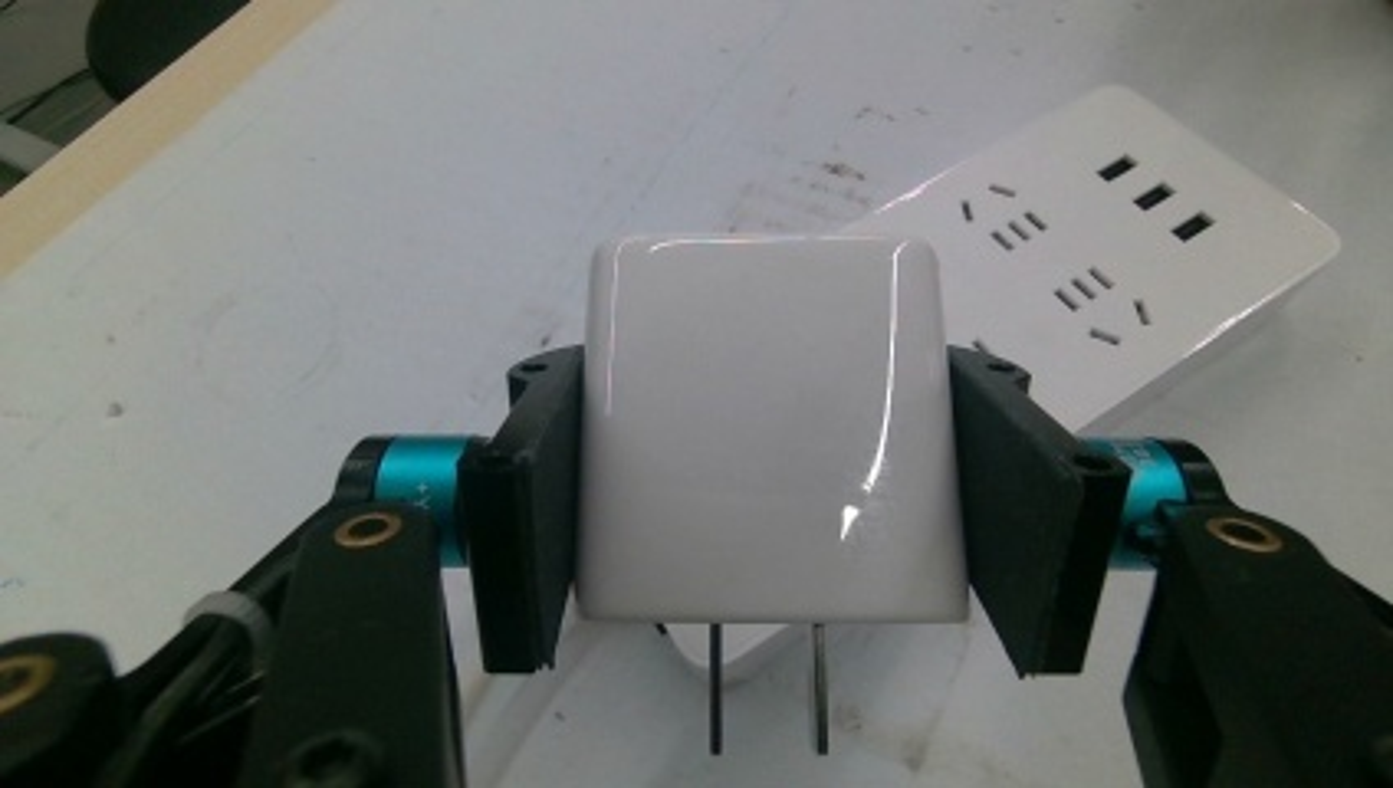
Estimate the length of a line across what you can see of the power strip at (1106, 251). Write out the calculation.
Actual span ~ 8.6 cm
Edge pixels: (1011, 139), (1198, 359)
Span in pixels = sqrt((1198 - 1011)**2 + (359 - 139)**2) = 289 px
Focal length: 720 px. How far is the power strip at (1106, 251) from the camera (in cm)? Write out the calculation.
Distance from the camera = focal length * actual span / span in pixels = 720 * 8.6 / 289 = 21.4 cm
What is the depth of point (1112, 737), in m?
0.171
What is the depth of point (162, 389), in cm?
24.4
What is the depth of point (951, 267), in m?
0.203
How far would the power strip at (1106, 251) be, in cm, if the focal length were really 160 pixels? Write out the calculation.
Distance from the camera = focal length * actual span / span in pixels = 160 * 8.6 / 289 = 4.8 cm
